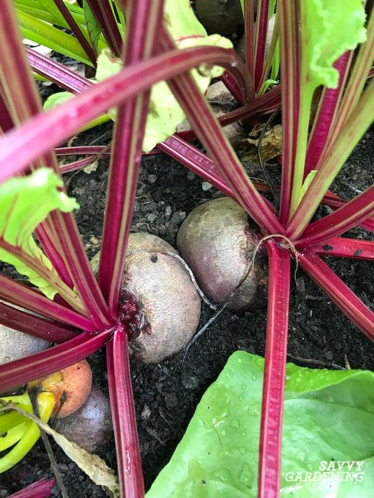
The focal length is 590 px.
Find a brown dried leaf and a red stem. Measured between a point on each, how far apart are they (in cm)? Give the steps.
Brown dried leaf: pixel (266, 145), depth ≈ 40.6 cm
Red stem: pixel (219, 147), depth ≈ 26.8 cm
Offset in the image plane ≈ 4.8 cm
Depth offset = 40.6 - 26.8 = 13.8 cm
Distance = √(offset in the image plane² + depth offset²) = √(4.8² + 13.8²) = 14.6 cm
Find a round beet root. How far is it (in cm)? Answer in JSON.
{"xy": [156, 299], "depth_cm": 34.4}
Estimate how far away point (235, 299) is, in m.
0.368
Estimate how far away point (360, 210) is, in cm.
30.1
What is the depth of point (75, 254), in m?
0.289
